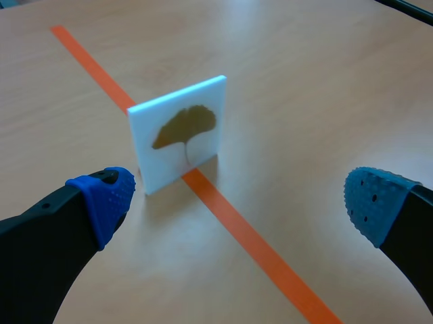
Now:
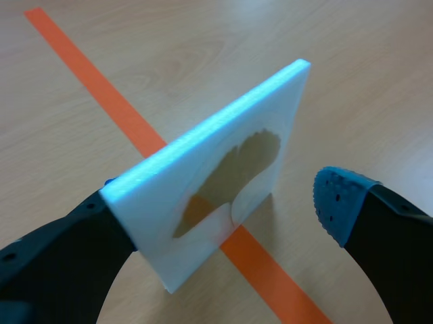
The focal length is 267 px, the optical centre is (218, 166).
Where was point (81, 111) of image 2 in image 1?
[96, 99]
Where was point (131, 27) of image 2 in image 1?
[130, 44]
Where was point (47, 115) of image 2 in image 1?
[72, 101]
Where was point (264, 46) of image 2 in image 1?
[223, 64]
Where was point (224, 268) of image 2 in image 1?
[185, 191]
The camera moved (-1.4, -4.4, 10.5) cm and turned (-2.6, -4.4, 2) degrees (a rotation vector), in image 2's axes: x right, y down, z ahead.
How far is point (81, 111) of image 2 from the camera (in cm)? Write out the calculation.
In image 1: (96, 99)
Lens distortion: small
Corrected for the turn = (96, 99) rotated by (2.6, 4.4, -2) degrees = (116, 92)
Disparity in x = 116 − 81 = 35 px
Pixels from centre = 116 − 218 = -102 px
Depth = (focal length × move right − pixels from centre × move ahead) ÷ disparity = (267 × (-1.4) − (-102) × 10.5) ÷ 35 = (-373.8 − (-1071)) ÷ 35 = 697.2 ÷ 35 = 19.9 cm
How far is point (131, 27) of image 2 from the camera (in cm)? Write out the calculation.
In image 1: (130, 44)
Lens distortion: small
Corrected for the turn = (130, 44) rotated by (2.6, 4.4, -2) degrees = (146, 35)
Disparity in x = 146 − 131 = 15 px
Pixels from centre = 146 − 218 = -72 px
Depth = (focal length × move right − pixels from centre × move ahead) ÷ disparity = (267 × (-1.4) − (-72) × 10.5) ÷ 15 = (-373.8 − (-756)) ÷ 15 = 382.2 ÷ 15 = 25.5 cm
